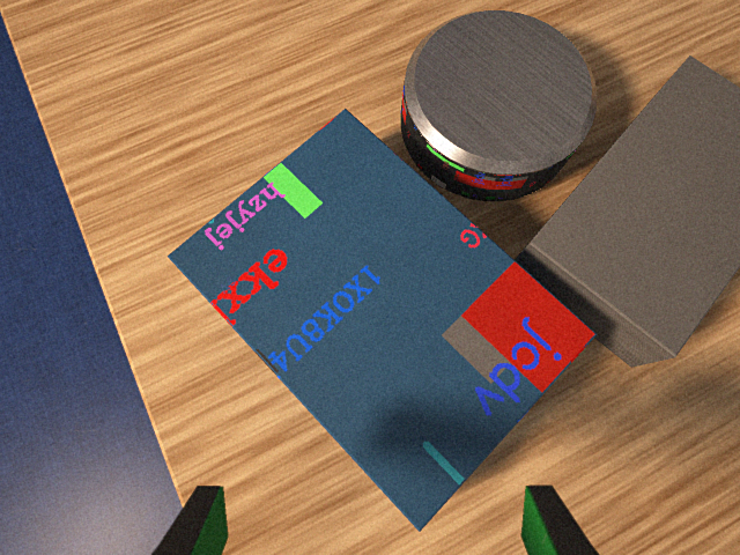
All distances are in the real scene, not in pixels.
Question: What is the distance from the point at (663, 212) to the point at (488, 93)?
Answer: 0.087 m.

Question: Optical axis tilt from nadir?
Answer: 17 degrees.

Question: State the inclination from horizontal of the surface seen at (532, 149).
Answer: 0 degrees.

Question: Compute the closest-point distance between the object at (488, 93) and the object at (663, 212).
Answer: 0.011 m.

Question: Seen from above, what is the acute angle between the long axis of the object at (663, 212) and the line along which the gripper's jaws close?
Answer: 48 degrees.

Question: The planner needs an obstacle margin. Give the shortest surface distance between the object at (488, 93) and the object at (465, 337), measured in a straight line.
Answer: 0.017 m.

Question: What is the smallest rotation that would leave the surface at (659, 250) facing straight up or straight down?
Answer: 0 degrees.

